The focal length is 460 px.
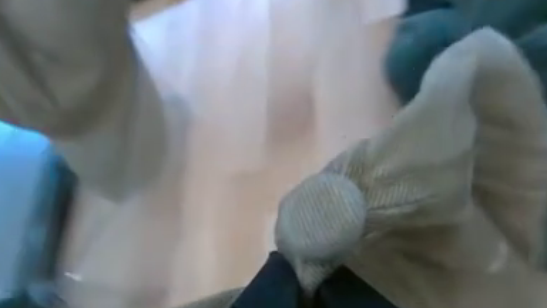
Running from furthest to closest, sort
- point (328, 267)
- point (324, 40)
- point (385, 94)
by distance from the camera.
1. point (324, 40)
2. point (385, 94)
3. point (328, 267)

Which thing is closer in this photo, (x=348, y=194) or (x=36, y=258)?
(x=348, y=194)

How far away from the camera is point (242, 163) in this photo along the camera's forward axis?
42.1 cm

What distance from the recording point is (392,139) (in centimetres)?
9.8

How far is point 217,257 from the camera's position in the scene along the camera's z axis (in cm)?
38.3

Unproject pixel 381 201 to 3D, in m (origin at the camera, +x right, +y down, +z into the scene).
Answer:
(0.022, 0.010, 0.096)

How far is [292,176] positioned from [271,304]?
0.316 meters

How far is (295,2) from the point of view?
19.63 inches

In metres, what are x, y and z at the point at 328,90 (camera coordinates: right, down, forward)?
(0.048, -0.056, 0.419)

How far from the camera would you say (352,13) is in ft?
1.487

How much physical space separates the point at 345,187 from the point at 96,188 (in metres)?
0.420

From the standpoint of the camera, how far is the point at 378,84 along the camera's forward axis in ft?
1.304

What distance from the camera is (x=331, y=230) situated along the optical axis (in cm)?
8.7

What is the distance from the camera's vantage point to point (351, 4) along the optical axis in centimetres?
46.0

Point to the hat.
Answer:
(483, 147)

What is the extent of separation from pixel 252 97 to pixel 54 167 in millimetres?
240

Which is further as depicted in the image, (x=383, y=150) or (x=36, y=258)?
(x=36, y=258)

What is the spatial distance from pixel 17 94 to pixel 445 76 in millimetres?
375
